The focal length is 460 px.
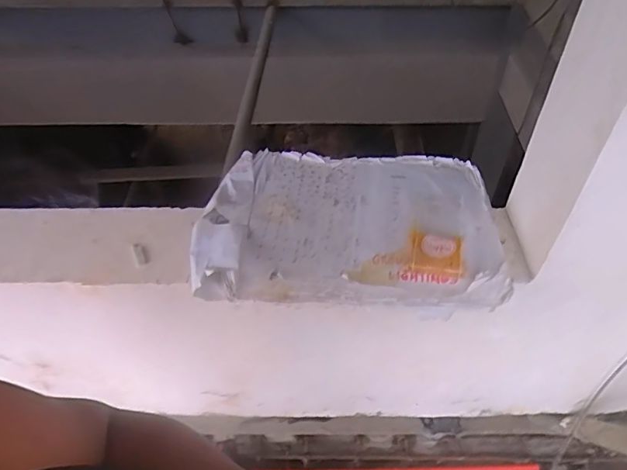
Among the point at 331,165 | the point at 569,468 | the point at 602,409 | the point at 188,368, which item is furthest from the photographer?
the point at 569,468

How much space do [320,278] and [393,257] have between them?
0.12m

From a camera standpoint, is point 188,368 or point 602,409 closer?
point 188,368

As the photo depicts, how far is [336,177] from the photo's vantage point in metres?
0.84

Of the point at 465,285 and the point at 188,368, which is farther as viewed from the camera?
the point at 188,368

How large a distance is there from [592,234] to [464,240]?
0.17 m

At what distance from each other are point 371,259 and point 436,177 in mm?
231

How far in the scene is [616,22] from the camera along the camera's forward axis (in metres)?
0.47

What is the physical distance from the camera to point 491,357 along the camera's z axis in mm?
882

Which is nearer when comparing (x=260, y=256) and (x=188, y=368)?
(x=260, y=256)

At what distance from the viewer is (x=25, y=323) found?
82.5 centimetres

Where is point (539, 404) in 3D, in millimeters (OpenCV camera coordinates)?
(534, 400, 1063)

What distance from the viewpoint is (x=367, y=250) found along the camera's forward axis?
72.0 cm

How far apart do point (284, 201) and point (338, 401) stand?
0.52 meters

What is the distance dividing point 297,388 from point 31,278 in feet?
1.83

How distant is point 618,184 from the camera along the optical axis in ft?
1.74

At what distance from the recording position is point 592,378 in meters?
0.94

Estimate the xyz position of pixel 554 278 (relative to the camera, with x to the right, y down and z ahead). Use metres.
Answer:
(0.360, 0.064, 0.671)

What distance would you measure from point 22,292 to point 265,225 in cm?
39.3

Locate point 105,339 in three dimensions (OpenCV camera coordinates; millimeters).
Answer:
(-381, 192, 879)

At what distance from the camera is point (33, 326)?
2.728ft

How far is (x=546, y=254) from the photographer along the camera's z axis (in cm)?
63.4

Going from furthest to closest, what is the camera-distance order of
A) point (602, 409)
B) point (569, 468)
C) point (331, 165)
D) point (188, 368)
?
1. point (569, 468)
2. point (602, 409)
3. point (188, 368)
4. point (331, 165)
